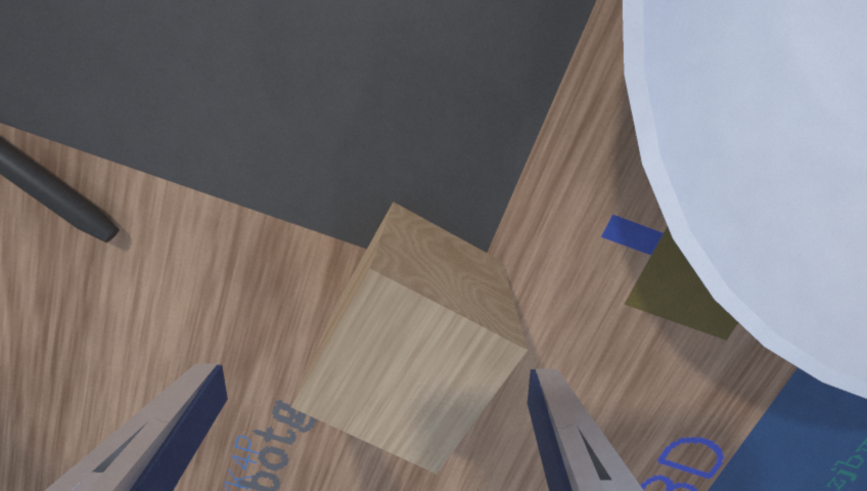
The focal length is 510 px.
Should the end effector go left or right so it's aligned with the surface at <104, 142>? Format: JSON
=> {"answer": "left"}
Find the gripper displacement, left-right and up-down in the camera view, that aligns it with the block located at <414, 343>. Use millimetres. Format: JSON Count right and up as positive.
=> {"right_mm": 7, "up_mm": 5}
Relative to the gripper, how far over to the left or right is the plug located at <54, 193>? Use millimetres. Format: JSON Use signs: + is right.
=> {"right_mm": -82}
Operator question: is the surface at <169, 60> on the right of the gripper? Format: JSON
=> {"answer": false}
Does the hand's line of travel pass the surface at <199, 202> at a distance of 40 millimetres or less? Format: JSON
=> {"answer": false}
